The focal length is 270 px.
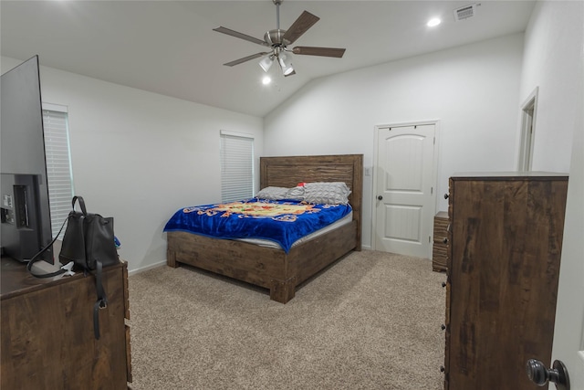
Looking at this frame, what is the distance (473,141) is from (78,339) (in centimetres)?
427

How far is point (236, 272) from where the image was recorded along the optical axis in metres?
3.05

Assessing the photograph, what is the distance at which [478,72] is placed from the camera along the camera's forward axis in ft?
11.4

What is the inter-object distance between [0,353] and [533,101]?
3867mm

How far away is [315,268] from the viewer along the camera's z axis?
10.4ft

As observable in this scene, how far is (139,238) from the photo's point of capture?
3.49m

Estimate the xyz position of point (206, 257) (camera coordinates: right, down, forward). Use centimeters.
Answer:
(-104, 76, 331)

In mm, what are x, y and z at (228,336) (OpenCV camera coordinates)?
(-503, 1122, 2148)

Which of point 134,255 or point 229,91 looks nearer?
point 134,255

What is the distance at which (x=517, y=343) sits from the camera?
1.22 m

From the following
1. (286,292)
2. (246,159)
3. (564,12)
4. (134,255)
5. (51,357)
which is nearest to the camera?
(51,357)

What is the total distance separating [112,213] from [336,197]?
2892 millimetres

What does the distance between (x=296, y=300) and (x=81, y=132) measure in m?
2.91

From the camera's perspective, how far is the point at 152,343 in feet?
6.78

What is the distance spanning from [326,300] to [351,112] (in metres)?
2.98

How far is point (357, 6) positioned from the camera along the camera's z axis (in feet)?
8.71

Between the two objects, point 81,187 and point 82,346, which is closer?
point 82,346

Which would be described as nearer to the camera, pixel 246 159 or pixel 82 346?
pixel 82 346

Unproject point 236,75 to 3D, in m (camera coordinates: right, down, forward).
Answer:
(-0.78, -1.69, 3.82)

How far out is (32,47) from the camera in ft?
7.98

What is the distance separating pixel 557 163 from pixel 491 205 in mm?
858

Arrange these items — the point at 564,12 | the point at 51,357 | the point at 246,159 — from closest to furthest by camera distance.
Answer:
the point at 51,357 < the point at 564,12 < the point at 246,159

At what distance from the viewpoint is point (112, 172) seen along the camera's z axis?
126 inches
